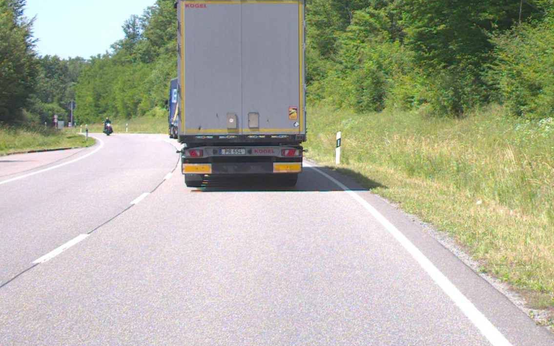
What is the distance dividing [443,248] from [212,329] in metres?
7.46

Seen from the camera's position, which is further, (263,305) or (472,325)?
(263,305)

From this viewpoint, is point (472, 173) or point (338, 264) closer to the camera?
point (338, 264)

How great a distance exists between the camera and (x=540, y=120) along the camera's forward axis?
46.5 meters

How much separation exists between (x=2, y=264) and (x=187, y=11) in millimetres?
15688

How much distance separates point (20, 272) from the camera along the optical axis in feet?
53.4

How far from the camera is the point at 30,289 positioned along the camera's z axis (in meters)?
14.7

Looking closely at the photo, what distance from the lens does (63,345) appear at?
11.1m

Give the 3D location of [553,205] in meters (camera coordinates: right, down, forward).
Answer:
(4.25, 0.50, 25.56)

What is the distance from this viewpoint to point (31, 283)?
15.1 meters

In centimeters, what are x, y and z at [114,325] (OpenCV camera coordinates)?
(-117, 109, 1215)

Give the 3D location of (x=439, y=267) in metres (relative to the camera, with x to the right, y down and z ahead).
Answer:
(1.61, 0.93, 16.48)

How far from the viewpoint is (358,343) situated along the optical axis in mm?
11166

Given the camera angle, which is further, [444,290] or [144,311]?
[444,290]

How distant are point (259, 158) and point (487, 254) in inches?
704

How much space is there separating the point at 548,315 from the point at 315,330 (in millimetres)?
1959

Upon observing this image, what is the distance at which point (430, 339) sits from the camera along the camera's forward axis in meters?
11.3

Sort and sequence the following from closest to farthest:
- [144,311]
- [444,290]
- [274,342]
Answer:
[274,342]
[144,311]
[444,290]

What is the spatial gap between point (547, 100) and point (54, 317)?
122 ft

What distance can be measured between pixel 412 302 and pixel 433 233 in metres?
7.83

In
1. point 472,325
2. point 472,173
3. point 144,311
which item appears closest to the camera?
point 472,325

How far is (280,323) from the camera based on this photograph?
1213 cm

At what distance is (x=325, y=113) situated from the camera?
107ft
